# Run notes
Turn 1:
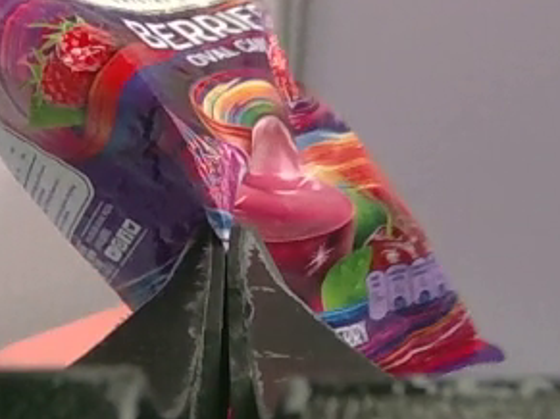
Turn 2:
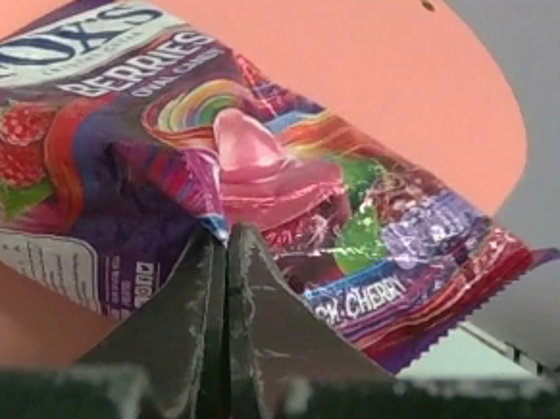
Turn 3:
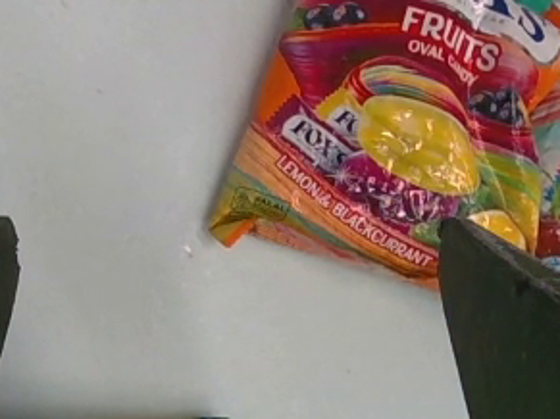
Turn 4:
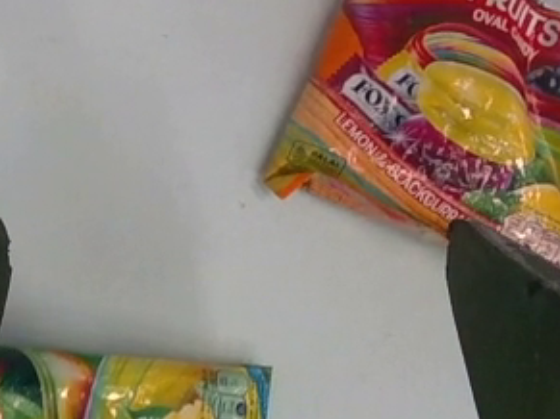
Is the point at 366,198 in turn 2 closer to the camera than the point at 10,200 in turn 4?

yes

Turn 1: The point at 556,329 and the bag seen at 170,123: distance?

84.7 cm

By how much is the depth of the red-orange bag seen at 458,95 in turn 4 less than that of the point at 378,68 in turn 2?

4.8 cm

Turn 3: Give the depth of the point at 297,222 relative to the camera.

27.6 cm

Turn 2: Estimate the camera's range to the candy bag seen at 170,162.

14.3 cm

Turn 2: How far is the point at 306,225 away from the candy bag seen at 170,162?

4.4 cm

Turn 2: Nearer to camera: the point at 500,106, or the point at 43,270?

the point at 43,270

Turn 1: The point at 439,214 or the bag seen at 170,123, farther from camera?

the point at 439,214

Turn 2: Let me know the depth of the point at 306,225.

17.5 cm

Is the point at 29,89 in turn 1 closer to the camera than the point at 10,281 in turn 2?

yes

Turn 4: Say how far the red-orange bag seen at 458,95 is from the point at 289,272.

9.1 cm

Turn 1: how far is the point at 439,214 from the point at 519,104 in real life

17.5 cm

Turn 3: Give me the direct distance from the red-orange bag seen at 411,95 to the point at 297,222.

6.4 cm

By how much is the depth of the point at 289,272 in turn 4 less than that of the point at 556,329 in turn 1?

62.0 cm

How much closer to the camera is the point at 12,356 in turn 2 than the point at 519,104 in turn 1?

65.8 cm

